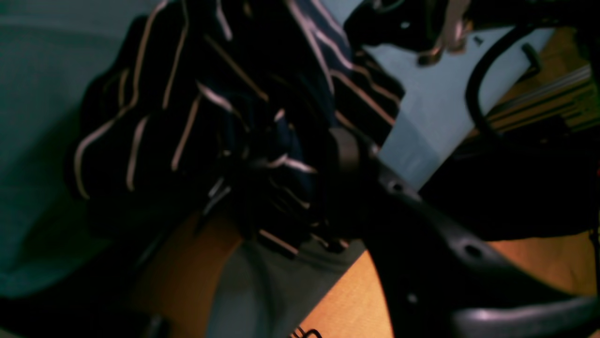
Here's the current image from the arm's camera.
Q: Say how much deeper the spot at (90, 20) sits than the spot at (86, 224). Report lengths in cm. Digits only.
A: 2.9
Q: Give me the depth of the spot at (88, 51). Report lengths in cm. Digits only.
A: 20.1
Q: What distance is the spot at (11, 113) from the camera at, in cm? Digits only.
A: 17.4
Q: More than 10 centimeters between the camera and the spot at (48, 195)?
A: Yep.
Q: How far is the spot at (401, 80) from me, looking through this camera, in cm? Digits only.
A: 33.4
